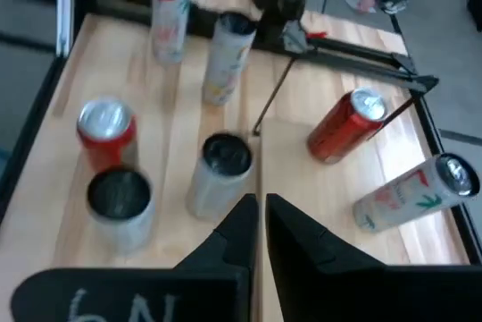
If a crop mistakenly cut the red can at [107, 119] out of the photo, which half was removed, right or left? Return JSON.
Answer: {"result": "left"}
Shove the red can at [107, 119] toward the black-topped can at [224, 165]: does it go left or right in this picture? Return JSON.
Answer: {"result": "right"}
